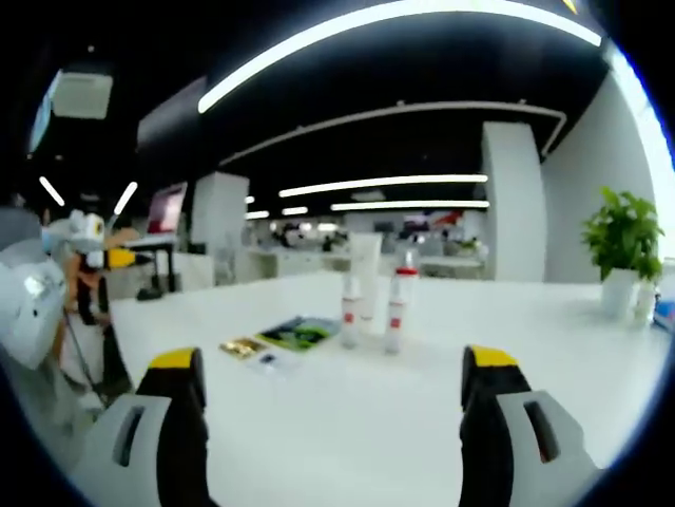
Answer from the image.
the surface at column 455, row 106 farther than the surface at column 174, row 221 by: 1.2 m.
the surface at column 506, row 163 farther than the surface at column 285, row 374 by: 1.7 m.
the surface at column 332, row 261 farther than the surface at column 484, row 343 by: 2.7 m.
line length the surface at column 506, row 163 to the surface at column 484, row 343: 2.8 m.
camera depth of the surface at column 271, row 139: 3.3 m.
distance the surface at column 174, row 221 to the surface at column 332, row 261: 2.4 m.
